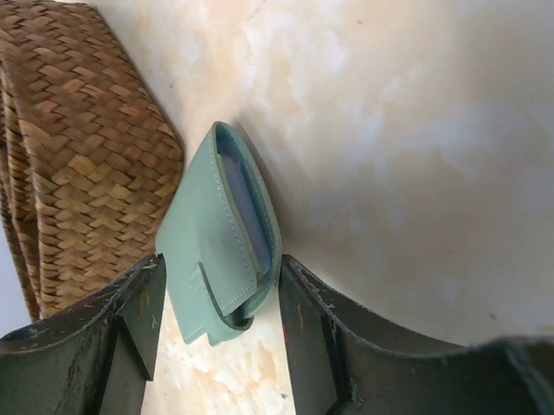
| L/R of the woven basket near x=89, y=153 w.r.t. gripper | left |
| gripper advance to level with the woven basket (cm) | 6 |
